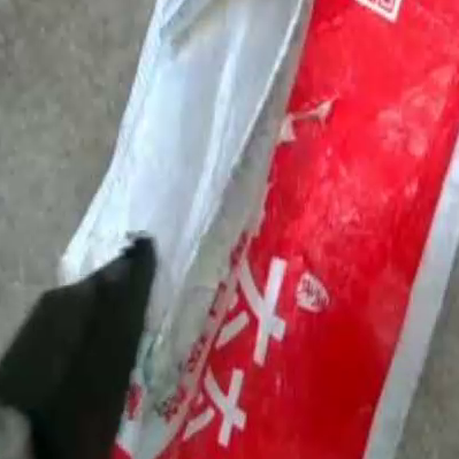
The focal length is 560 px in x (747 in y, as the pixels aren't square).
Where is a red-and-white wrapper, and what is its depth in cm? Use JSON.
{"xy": [330, 252], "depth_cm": 14.8}
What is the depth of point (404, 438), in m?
0.16
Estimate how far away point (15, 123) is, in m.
0.17
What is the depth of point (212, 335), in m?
0.14
